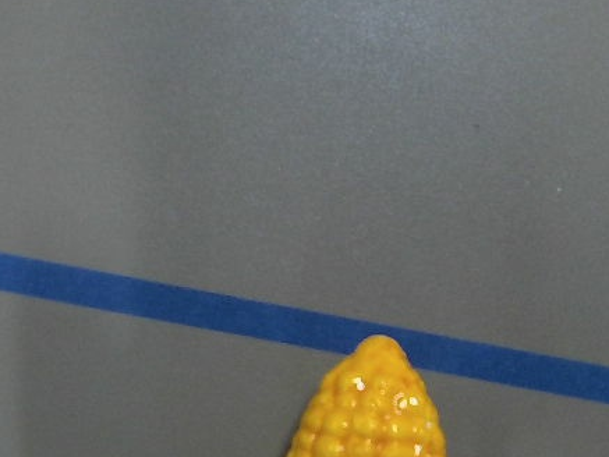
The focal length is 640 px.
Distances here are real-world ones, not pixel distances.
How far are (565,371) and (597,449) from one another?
0.91 inches

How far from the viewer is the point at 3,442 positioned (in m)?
0.168

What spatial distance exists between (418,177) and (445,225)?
1.5cm

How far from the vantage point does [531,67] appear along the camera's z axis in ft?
0.596

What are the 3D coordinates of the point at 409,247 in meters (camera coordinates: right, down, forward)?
(0.028, 0.005, 0.177)

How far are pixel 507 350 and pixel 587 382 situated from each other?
0.077ft

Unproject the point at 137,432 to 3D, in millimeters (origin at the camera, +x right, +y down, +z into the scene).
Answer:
(-45, 55, 170)

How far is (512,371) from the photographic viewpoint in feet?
0.578

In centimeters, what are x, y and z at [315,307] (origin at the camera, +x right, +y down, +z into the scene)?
(0.3, 2.1, 17.4)

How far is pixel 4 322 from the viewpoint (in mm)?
170

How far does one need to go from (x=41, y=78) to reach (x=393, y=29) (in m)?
0.097

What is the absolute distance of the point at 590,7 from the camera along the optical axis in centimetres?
18.4

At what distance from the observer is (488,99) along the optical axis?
0.592ft

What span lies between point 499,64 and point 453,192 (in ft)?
0.124

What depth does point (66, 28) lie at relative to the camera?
0.575 ft

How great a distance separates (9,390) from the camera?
169 mm

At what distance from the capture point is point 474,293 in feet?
0.581

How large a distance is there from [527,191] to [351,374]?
7.4cm
